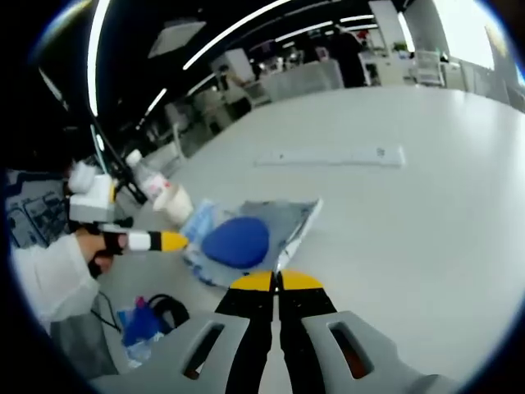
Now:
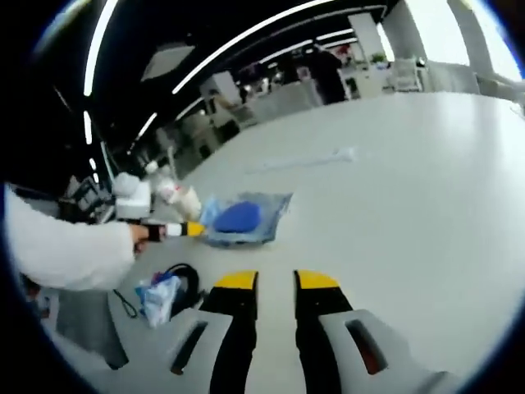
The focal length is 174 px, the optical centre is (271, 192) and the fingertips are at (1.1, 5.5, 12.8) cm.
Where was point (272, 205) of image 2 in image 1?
[286, 222]
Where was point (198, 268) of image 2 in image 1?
[183, 301]
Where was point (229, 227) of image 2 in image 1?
[224, 257]
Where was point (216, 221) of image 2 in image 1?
[206, 239]
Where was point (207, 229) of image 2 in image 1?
[192, 245]
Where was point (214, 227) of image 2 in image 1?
[202, 249]
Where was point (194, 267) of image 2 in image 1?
[178, 299]
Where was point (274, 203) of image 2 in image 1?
[288, 218]
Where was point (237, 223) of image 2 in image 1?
[236, 253]
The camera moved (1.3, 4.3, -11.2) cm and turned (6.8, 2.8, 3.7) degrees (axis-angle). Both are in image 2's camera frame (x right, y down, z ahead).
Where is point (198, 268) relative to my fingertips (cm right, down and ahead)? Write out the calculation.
In image 1: (183, 301)
Lens distortion: too large to triangulate
Depth ≈ 26.0 cm
Right of the camera ≈ -12.7 cm
Down from the camera ≈ 13.2 cm
From the fingertips = (right, down, depth) − fingertips = (-12.7, 13.2, 26.0) − (1.1, 5.5, 12.8) = (-13.8, 7.7, 13.2) cm
Between the fingers? no
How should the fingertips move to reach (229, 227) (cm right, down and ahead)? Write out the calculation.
In image 1: (224, 257)
Lens distortion: small
Without the rotation = (224, 257) rotated by (-6.8, -2.8, -3.7) degrees = (217, 286)
Parallax in y = 286 − 227 = 59 px
Pixels from centre = 286 − 192 = 94 px
Depth = (focal length × move down − pixels from centre × move ahead) ÷ parallax = (174 × 4.3 − 94 × (-11.2)) ÷ 59 = (748.2 − (-1052.8)) ÷ 59 = 1801 ÷ 59 = 30.5 cm
Right of the camera ≈ -7.7 cm
Down from the camera ≈ 6.5 cm
From the fingertips = (right, down, depth) − fingertips = (-7.7, 6.5, 30.5) − (1.1, 5.5, 12.8) = (-8.8, 1.0, 17.7) cm
Between the fingers? no
